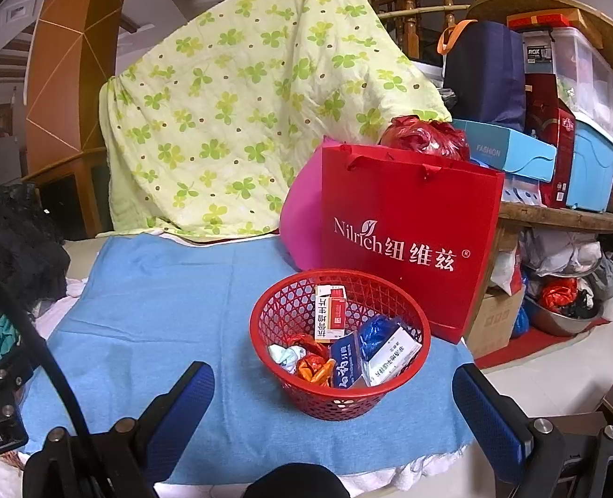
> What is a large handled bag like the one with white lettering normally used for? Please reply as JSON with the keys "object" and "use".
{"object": "shopping bag", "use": "carrying purchases or gifts"}
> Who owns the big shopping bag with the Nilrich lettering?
The photo can't tell me who owns that bag.
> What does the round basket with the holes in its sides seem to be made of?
Red plastic
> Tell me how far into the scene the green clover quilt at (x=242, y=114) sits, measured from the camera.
1.146 m
